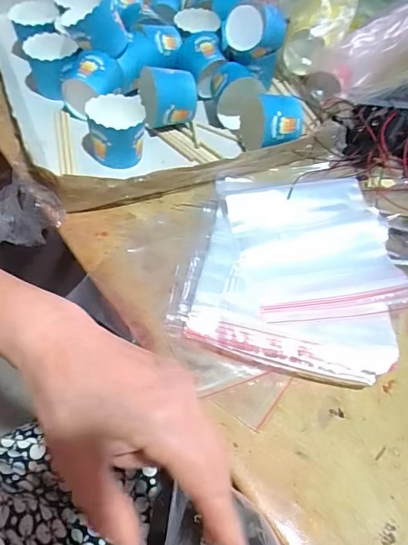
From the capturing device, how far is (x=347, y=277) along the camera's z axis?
1.149ft

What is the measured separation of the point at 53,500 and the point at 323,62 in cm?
56.9

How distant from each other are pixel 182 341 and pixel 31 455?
0.235 metres

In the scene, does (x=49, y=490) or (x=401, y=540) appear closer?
(x=401, y=540)

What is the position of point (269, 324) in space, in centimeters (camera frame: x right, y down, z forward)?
(5.0, 4.1, 30.9)

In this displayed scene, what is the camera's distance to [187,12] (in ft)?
1.855

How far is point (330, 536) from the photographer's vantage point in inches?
9.37

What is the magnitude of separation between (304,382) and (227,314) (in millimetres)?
79

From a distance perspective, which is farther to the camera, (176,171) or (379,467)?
(176,171)

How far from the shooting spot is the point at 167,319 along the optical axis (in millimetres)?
324

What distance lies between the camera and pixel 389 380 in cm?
31.0

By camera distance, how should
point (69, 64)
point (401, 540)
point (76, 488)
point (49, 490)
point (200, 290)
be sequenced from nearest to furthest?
point (76, 488) → point (401, 540) → point (200, 290) → point (49, 490) → point (69, 64)

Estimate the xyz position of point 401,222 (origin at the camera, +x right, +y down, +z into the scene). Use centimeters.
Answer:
(19.8, -4.9, 41.4)

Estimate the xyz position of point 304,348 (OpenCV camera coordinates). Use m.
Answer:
(0.075, 0.057, 0.300)

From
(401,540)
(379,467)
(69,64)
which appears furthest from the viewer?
(69,64)

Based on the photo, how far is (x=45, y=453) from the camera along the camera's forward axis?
0.412m

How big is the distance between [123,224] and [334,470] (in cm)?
27.3

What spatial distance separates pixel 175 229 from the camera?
39.4cm

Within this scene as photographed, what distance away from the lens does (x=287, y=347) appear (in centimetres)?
30.0

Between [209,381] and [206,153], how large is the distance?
276 mm

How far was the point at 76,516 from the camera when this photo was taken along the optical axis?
371 mm

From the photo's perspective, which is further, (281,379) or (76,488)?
(281,379)

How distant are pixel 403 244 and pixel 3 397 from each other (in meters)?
0.987
